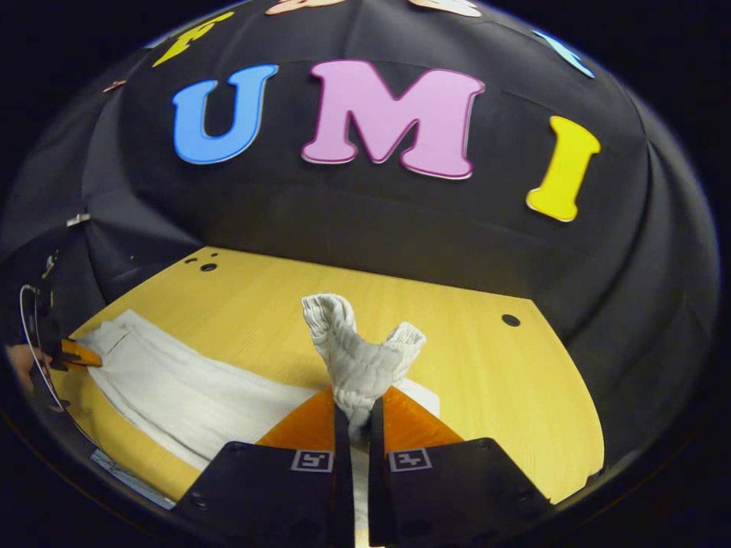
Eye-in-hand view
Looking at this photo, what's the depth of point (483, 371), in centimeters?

Its depth is about 33.6 centimeters.

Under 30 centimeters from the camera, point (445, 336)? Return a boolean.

False

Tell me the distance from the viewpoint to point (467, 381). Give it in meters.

About 0.317 meters from the camera.

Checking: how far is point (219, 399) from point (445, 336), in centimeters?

I get 38.1 centimeters.

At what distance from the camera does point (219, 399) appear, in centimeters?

Looks like 22.8 centimeters.

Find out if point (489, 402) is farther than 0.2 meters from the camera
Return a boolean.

True

